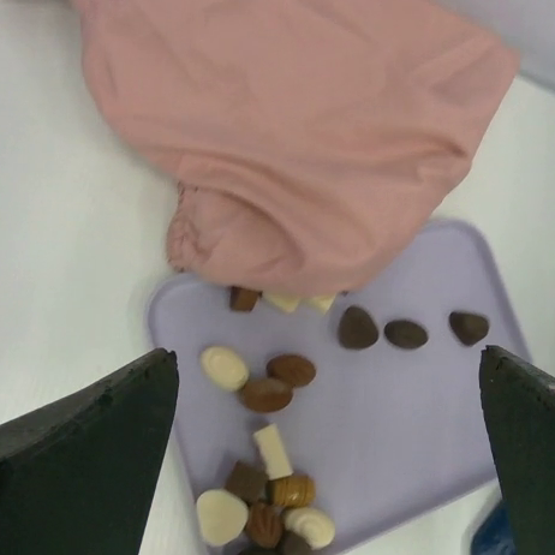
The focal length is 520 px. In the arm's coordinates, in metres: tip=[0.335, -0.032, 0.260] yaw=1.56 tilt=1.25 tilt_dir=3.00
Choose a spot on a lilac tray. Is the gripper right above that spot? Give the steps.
Lilac tray: pixel (383, 423)
Going straight down, the gripper lands at: (209, 424)
Gap right in the picture ≈ 0.133 m
Gap up in the picture ≈ 0.003 m
Picture right, in the arm's axes = (cos(yaw), sin(yaw)) = (cos(1.56), sin(1.56)) = (0.011, 1.000)
Picture up, in the arm's axes = (-sin(yaw), cos(yaw)) = (-1.000, 0.011)
Move = gap right × picture right + gap up × picture up = 0.133 × (0.011, 1.000) + 0.003 × (-1.000, 0.011) = (-0.002, 0.133) m
Goal = tip + move = (0.335, -0.032) + (-0.002, 0.133) = (0.333, 0.101) m
Length of the move = √((-0.002)² + 0.133²) = 0.133 m
Lined up (within 0.02 m)? 0.133 ≥ 0.02, so no
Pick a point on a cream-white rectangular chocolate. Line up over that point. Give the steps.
Cream-white rectangular chocolate: pixel (267, 437)
Going straight down, the gripper lands at: (209, 424)
Gap right in the picture ≈ 0.037 m
Gap up in the picture ≈ -0.010 m
Picture right, in the arm's axes = (cos(yaw), sin(yaw)) = (cos(1.56), sin(1.56)) = (0.011, 1.000)
Picture up, in the arm's axes = (-sin(yaw), cos(yaw)) = (-1.000, 0.011)
Move = gap right × picture right + gap up × picture up = 0.037 × (0.011, 1.000) + (-0.010) × (-1.000, 0.011) = (0.010, 0.037) m
Goal = tip + move = (0.335, -0.032) + (0.010, 0.037) = (0.345, 0.005) m
Length of the move = √(0.010² + 0.037²) = 0.038 m
Lined up already (within 0.02 m)? 0.038 ≥ 0.02, so no
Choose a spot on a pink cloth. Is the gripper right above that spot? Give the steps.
Pink cloth: pixel (309, 105)
Going straight down, the gripper lands at: (209, 424)
Gap right in the picture ≈ 0.053 m
Gap up in the picture ≈ 0.243 m
Picture right, in the arm's axes = (cos(yaw), sin(yaw)) = (cos(1.56), sin(1.56)) = (0.011, 1.000)
Picture up, in the arm's axes = (-sin(yaw), cos(yaw)) = (-1.000, 0.011)
Move = gap right × picture right + gap up × picture up = 0.053 × (0.011, 1.000) + 0.243 × (-1.000, 0.011) = (-0.242, 0.056) m
Goal = tip + move = (0.335, -0.032) + (-0.242, 0.056) = (0.093, 0.024) m
Length of the move = √((-0.242)² + 0.056²) = 0.248 m
Lined up (within 0.02 m)? 0.248 ≥ 0.02, so no
